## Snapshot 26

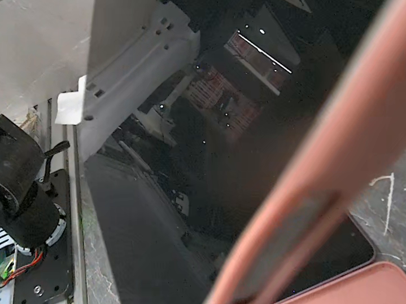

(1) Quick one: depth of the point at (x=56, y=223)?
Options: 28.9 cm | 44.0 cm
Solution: 44.0 cm
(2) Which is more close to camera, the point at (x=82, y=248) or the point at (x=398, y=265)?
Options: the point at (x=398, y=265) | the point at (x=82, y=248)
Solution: the point at (x=398, y=265)
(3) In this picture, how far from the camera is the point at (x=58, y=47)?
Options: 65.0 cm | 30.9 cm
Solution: 65.0 cm
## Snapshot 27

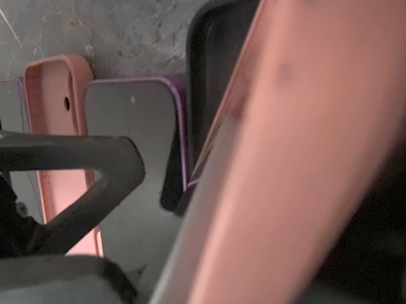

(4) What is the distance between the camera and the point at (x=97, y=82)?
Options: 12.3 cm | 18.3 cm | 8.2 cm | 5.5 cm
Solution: 18.3 cm
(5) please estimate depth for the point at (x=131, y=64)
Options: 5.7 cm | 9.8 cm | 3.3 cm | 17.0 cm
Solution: 17.0 cm
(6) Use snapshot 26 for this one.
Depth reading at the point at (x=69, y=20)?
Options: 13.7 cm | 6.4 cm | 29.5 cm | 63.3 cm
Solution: 63.3 cm
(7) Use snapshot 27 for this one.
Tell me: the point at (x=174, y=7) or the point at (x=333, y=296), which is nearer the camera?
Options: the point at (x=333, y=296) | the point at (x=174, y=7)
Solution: the point at (x=333, y=296)
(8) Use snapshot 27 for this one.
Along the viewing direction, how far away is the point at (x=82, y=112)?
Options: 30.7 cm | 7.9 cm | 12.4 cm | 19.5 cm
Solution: 19.5 cm
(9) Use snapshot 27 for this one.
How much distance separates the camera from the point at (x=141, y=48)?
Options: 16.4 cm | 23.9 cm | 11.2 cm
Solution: 16.4 cm
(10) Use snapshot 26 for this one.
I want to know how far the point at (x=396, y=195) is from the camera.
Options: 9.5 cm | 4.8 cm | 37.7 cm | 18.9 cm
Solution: 37.7 cm
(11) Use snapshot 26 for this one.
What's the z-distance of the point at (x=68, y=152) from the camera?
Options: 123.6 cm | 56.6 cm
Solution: 56.6 cm
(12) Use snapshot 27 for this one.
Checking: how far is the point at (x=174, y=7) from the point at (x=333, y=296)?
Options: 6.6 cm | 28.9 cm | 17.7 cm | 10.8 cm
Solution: 10.8 cm
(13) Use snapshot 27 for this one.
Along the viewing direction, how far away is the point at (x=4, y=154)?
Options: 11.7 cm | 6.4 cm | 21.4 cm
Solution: 11.7 cm
